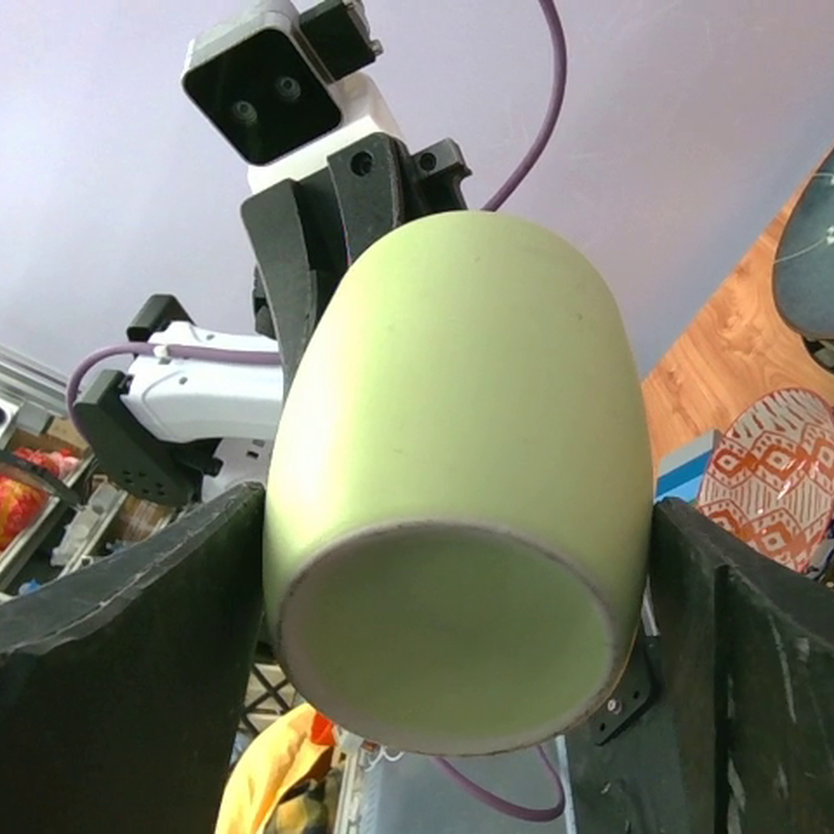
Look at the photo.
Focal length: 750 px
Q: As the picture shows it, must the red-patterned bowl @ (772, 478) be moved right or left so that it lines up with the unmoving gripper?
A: Left.
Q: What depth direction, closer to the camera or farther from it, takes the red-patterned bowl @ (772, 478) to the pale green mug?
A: Closer.
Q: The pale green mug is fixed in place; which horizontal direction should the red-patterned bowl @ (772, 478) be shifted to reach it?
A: Left.
